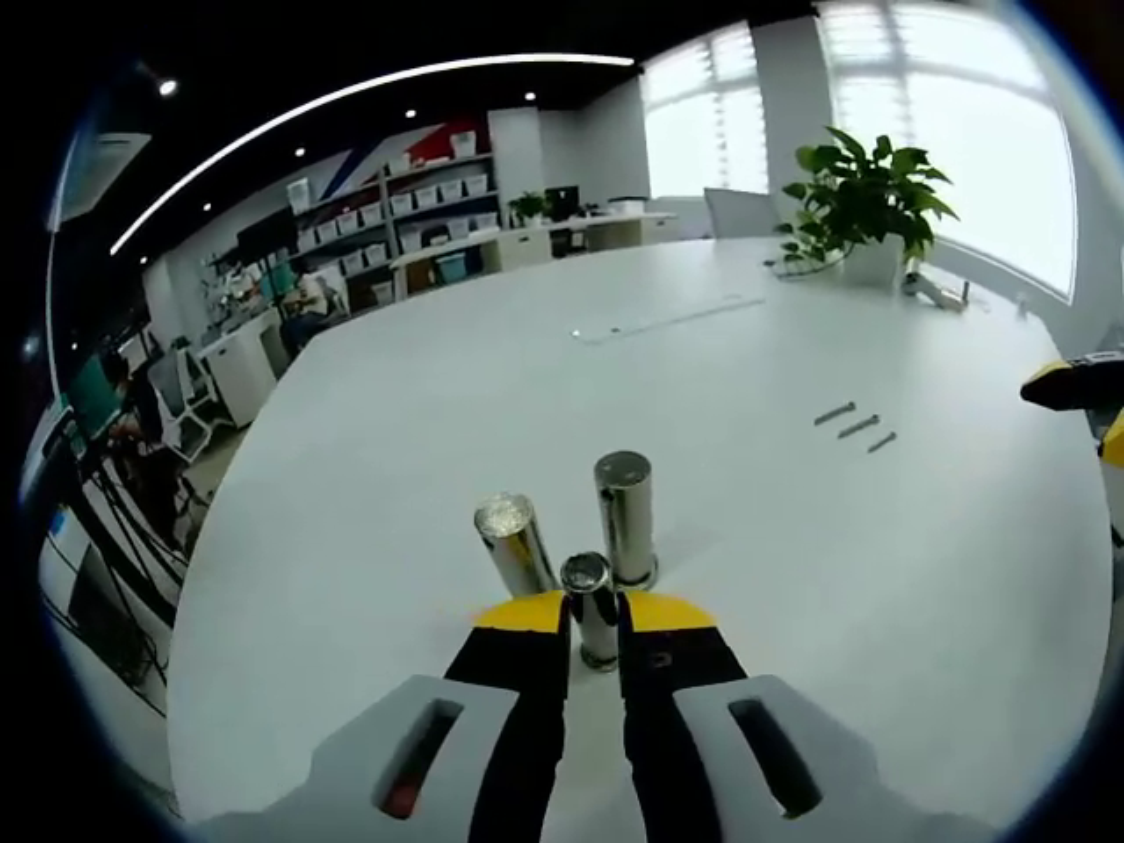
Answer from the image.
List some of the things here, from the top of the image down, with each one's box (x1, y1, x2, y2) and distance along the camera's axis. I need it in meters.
- white storage bin: [450, 132, 476, 158], 3.657 m
- white storage bin: [390, 191, 413, 216], 3.703 m
- green potted plant: [509, 191, 548, 227], 2.794 m
- white storage bin: [360, 204, 381, 227], 3.591 m
- white storage bin: [448, 218, 469, 239], 4.137 m

